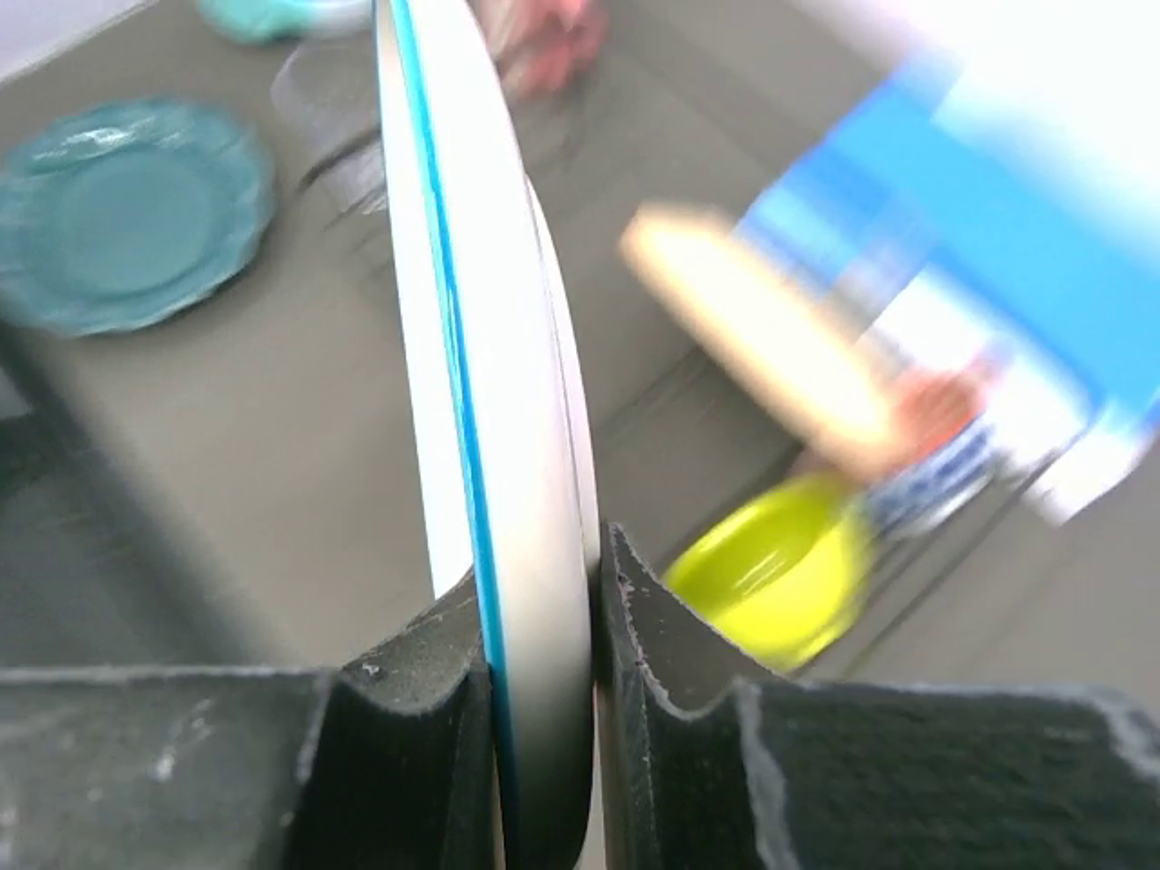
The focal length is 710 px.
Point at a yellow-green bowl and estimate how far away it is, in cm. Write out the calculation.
Pixel: (771, 579)
Edges: (736, 511), (838, 636)
Span in pixels = sqrt((838 - 736)^2 + (636 - 511)^2) = 161 px
Actual span ≈ 8.9 cm
Depth = focal length * actual span / span in pixels = 710 * 8.9 / 161 = 39.2 cm
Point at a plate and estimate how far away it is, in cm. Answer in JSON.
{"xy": [138, 203], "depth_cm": 52.9}
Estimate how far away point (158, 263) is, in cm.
51.0
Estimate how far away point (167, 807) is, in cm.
3.0
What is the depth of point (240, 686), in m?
0.034
